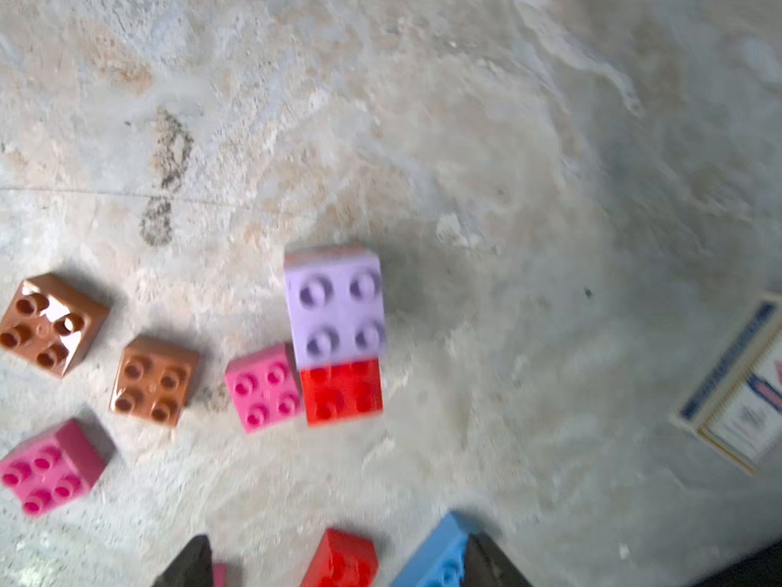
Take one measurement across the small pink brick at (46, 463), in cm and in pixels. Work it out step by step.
Real span ≈ 3.4 cm
Opposite edges: (30, 439), (72, 501)
Span in pixels = sqrt((72 - 30)^2 + (501 - 439)^2) = 75 px
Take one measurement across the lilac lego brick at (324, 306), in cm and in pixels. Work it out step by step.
Real span ≈ 3.5 cm
Opposite edges: (289, 311), (383, 300)
Span in pixels = sqrt((383 - 289)^2 + (311 - 300)^2) = 95 px
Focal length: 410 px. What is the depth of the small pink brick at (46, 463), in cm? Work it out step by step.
Depth = focal length * real span / span in pixels = 410 * 3.4 / 75 = 18.6 cm
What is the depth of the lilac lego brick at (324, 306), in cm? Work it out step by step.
Depth = focal length * real span / span in pixels = 410 * 3.5 / 95 = 15.1 cm
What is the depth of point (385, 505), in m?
0.246
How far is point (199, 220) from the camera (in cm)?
19.1
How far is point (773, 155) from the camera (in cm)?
22.0
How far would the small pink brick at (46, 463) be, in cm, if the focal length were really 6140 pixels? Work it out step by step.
Depth = focal length * real span / span in pixels = 6140 * 3.4 / 75 = 278.3 cm
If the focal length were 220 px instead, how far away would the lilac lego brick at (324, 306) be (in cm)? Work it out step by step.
Depth = focal length * real span / span in pixels = 220 * 3.5 / 95 = 8.1 cm
